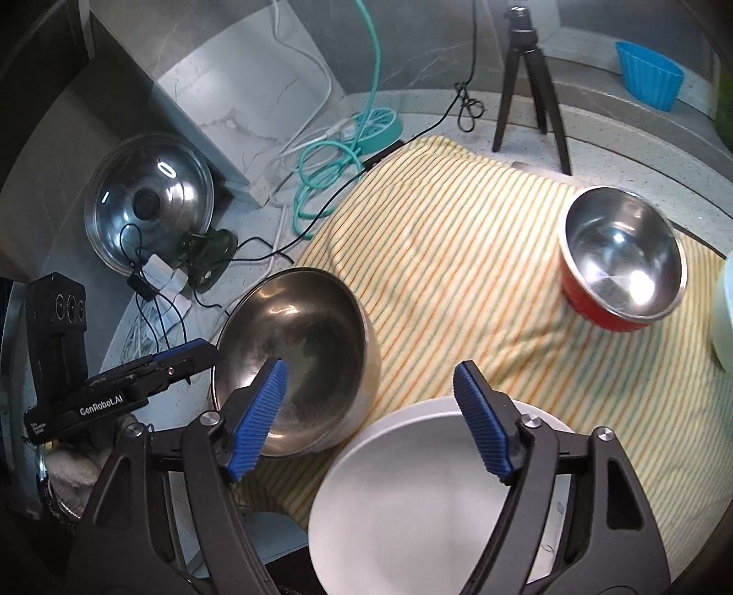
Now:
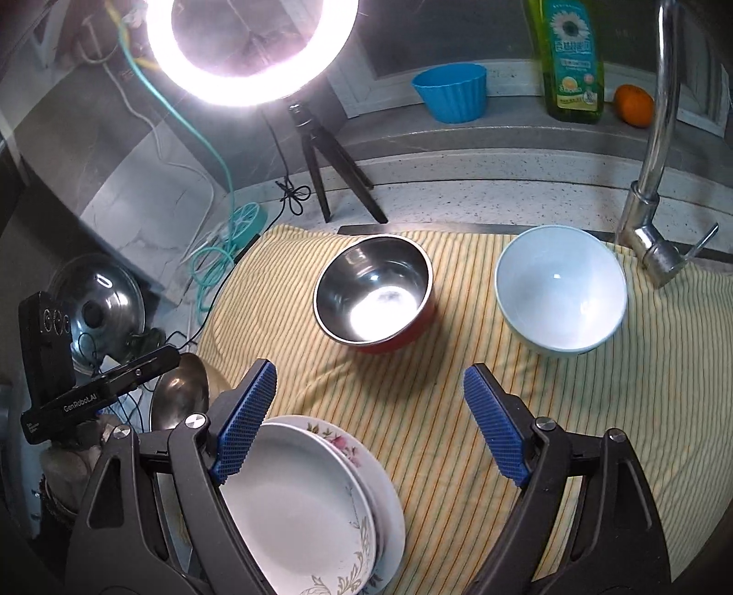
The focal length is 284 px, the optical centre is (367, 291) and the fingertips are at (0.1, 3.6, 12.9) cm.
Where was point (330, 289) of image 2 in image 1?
[573, 228]
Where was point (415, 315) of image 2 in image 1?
[668, 301]
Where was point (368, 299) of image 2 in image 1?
[603, 259]
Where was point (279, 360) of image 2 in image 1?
[454, 307]
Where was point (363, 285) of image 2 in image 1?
[604, 240]
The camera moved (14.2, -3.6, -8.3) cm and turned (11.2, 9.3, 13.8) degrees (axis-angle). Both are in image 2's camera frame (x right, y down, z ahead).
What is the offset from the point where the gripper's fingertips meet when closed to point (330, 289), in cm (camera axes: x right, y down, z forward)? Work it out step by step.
Match in image 1: (573, 228)
Lens distortion: too large to triangulate
Depth by eye ≈ 27.3 cm
Right of the camera = (x - centre x) · depth / focal length = (330 - 367) · 27.3 / 284 = -3.6 cm
Down from the camera = (y - centre y) · depth / focal length = (289 - 291) · 27.3 / 284 = -0.2 cm
From the fingertips = (right, down, depth) - fingertips = (-3.6, -0.2, 27.3) - (0.1, 3.6, 12.9) = (-3.7, -3.8, 14.4) cm
If I closed now, would that point be between the fingertips? no
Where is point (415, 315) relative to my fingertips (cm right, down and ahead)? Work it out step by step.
Match in image 1: (668, 301)
Lens distortion: too large to triangulate
Depth by eye ≈ 20.9 cm
Right of the camera = (x - centre x) · depth / focal length = (415 - 367) · 20.9 / 284 = 3.5 cm
Down from the camera = (y - centre y) · depth / focal length = (315 - 291) · 20.9 / 284 = 1.8 cm
From the fingertips = (right, down, depth) - fingertips = (3.5, 1.8, 20.9) - (0.1, 3.6, 12.9) = (3.4, -1.8, 8.0) cm
If I closed now, would that point be between the fingertips? no
